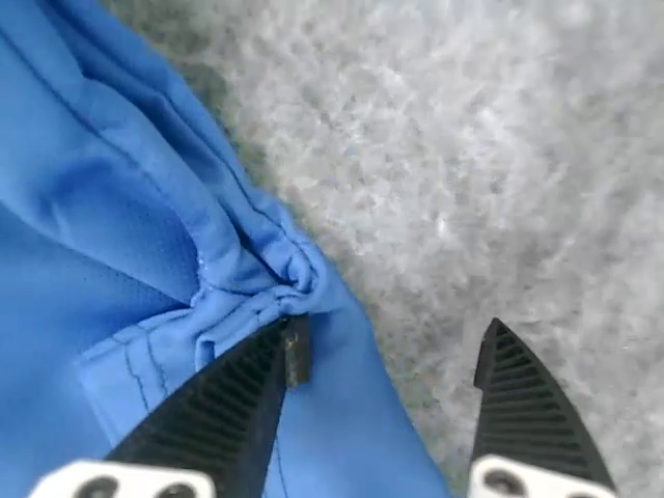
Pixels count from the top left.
(1) How far does the spot at pixel x=310, y=364 sit from the spot at pixel x=55, y=209?
A: 6.7 centimeters B: 17.0 centimeters C: 10.7 centimeters
Solution: A: 6.7 centimeters
(2) Work out how far the spot at pixel x=310, y=364 is from the camera's viewpoint.
A: 11.8 centimeters B: 31.3 centimeters C: 19.3 centimeters D: 50.9 centimeters
Solution: A: 11.8 centimeters
(3) Range to the spot at pixel x=4, y=450?
A: 8.0 centimeters B: 5.3 centimeters C: 12.0 centimeters
Solution: C: 12.0 centimeters
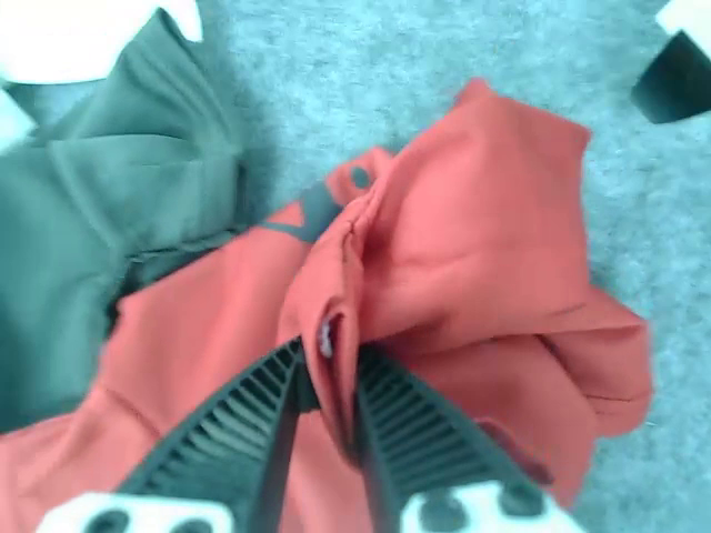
(4) How far does the spot at pixel x=98, y=99 sit from the spot at pixel x=184, y=252?
A: 7.1 centimeters B: 20.7 centimeters C: 12.2 centimeters
Solution: A: 7.1 centimeters
(5) Work out how far the spot at pixel x=612, y=117 is from the camera's viewpoint.
A: 36.0 centimeters B: 11.6 centimeters C: 20.4 centimeters D: 6.6 centimeters
Solution: C: 20.4 centimeters
(6) Range to the spot at pixel x=494, y=460?
A: 5.1 centimeters B: 8.4 centimeters C: 13.8 centimeters
Solution: B: 8.4 centimeters
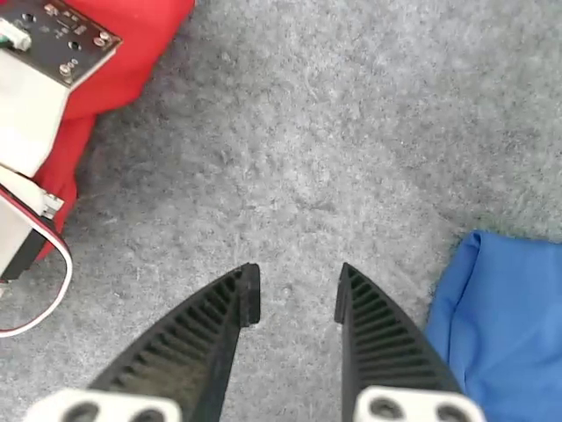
(7) How far does the spot at pixel x=165, y=406 sit from the spot at pixel x=434, y=66?
A: 11.1 centimeters B: 22.8 centimeters
Solution: B: 22.8 centimeters
(8) Work out how far the spot at pixel x=434, y=66 is from the camera's viewpoint.
A: 23.3 centimeters B: 13.1 centimeters C: 41.4 centimeters
Solution: A: 23.3 centimeters
(9) Range to the spot at pixel x=243, y=41?
A: 15.5 centimeters B: 22.4 centimeters C: 46.5 centimeters D: 32.3 centimeters
Solution: B: 22.4 centimeters
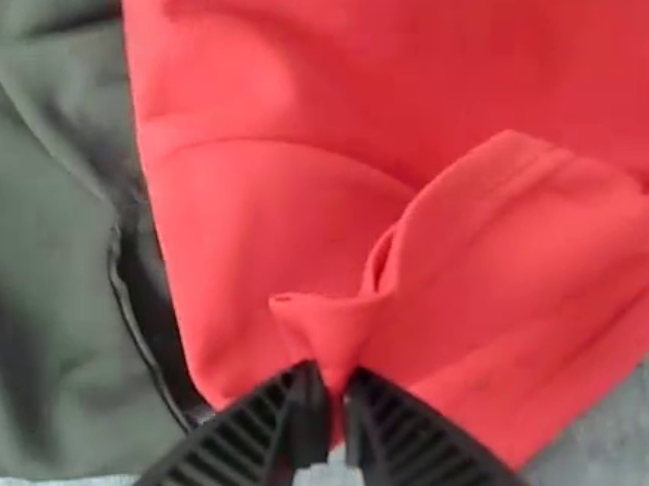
(10) How far does the spot at pixel x=308, y=420 sit from the spot at pixel x=202, y=114?
A: 8.7 centimeters B: 12.5 centimeters
Solution: A: 8.7 centimeters
(11) Work out how far the spot at pixel x=202, y=114 is from the camera's viewpoint.
A: 17.2 centimeters B: 8.8 centimeters C: 33.8 centimeters
Solution: A: 17.2 centimeters
(12) Range to the spot at pixel x=53, y=368?
A: 4.1 centimeters B: 19.1 centimeters C: 41.1 centimeters D: 8.9 centimeters
Solution: B: 19.1 centimeters
